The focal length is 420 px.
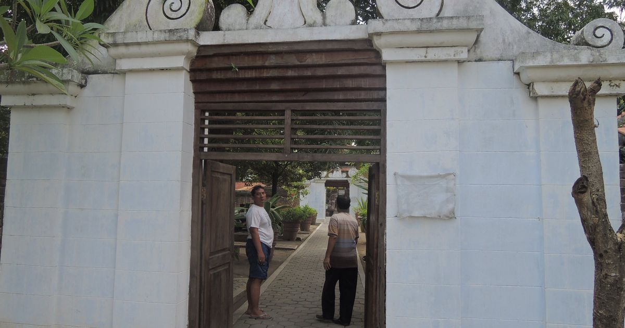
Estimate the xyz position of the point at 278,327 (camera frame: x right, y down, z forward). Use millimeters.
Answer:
(-423, 2054, 5344)

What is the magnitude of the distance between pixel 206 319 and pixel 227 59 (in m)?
2.54

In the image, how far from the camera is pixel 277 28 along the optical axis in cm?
385

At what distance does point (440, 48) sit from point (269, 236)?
3.13m

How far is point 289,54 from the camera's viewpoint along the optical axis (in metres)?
3.92

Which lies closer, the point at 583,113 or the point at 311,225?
the point at 583,113

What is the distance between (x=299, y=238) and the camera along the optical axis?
15.5m

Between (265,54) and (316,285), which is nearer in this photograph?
(265,54)

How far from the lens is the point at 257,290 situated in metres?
5.52

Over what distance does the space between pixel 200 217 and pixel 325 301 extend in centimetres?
230

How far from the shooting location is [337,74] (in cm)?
382

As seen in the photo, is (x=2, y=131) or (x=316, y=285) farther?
(x=316, y=285)

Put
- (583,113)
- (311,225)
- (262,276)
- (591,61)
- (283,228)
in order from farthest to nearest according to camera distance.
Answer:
(311,225), (283,228), (262,276), (591,61), (583,113)

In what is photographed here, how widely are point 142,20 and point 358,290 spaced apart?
18.7 feet

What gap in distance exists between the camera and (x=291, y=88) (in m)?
3.94

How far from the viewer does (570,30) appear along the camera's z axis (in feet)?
25.6

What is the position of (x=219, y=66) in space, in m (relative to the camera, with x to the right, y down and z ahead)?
(-0.87, -0.91, 3.98)

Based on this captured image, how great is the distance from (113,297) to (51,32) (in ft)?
7.89

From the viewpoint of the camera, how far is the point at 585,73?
3453mm

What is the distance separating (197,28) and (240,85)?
26.5 inches

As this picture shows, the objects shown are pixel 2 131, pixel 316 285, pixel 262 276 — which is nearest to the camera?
pixel 262 276

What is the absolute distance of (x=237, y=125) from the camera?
13.5ft

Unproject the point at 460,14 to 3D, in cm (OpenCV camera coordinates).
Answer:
(130, -132, 375)
